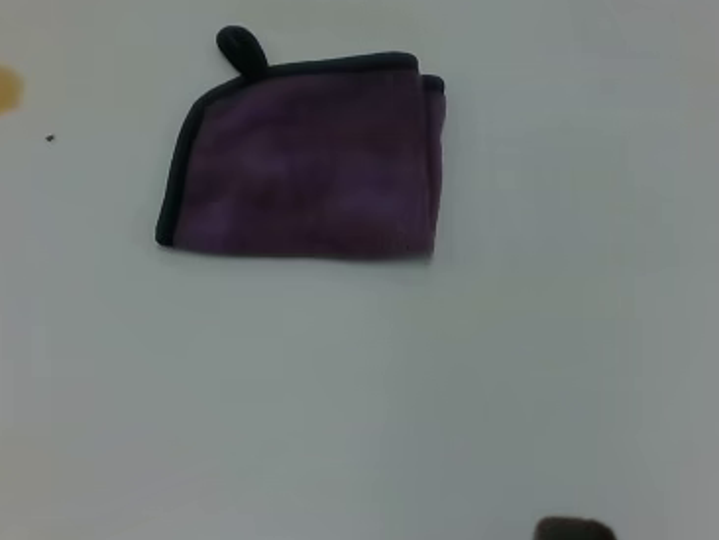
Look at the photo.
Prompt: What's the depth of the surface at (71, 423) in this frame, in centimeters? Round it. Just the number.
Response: 51

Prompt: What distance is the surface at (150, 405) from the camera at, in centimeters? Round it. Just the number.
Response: 52

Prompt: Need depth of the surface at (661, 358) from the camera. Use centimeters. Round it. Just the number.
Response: 54

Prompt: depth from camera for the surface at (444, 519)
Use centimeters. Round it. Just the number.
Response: 49

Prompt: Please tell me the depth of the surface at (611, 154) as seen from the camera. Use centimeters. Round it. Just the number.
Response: 60

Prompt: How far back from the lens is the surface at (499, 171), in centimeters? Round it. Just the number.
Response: 59

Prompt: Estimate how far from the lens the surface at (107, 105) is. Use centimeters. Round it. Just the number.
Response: 61

